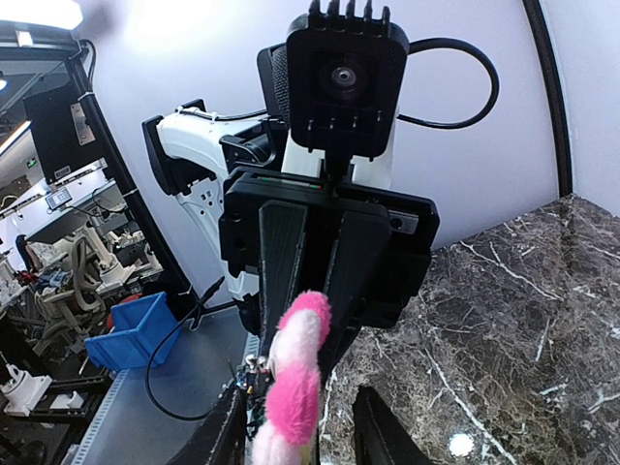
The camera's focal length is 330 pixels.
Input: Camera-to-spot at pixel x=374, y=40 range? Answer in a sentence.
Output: Looking through the camera, the spot at pixel x=374, y=40 is about 3.2 in away.
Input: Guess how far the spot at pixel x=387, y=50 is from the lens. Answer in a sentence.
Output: The camera is separated from the spot at pixel x=387, y=50 by 3.3 in.
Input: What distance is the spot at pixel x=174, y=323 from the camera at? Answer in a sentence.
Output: The depth of the spot at pixel x=174, y=323 is 30.2 in.
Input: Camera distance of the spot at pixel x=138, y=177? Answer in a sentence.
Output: From the lens, the spot at pixel x=138, y=177 is about 27.0 in away.
